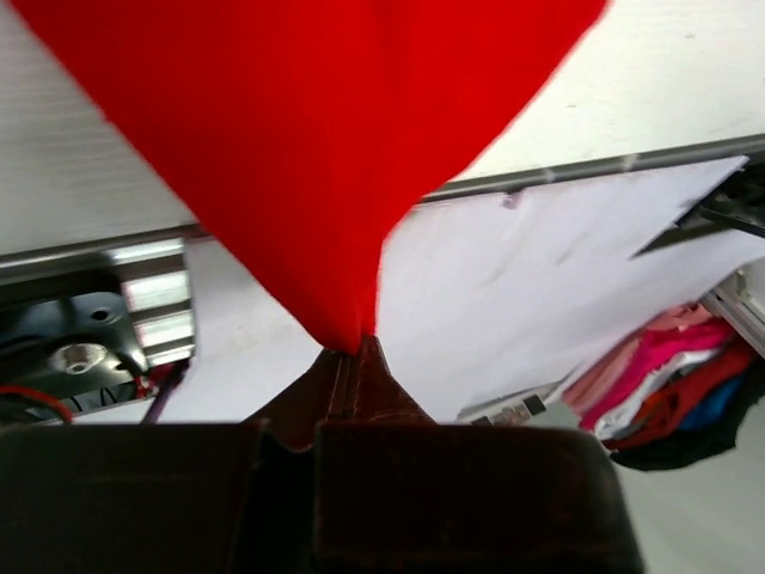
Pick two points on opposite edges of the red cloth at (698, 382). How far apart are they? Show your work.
Physical size ≈ 26.6 cm
Edge pixels: (621, 449), (745, 342)
Size in the image = √((745 - 621)² + (449 - 342)²) = 164 px
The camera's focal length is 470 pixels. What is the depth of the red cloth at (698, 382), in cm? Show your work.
Distance = focal length × physical size / size in the image = 470 × 26.6 / 164 = 76.2 cm
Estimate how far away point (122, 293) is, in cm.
18.0
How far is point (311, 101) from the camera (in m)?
0.15
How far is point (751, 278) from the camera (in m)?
0.68
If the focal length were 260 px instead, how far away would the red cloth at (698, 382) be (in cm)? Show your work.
Distance = focal length × physical size / size in the image = 260 × 26.6 / 164 = 42.2 cm
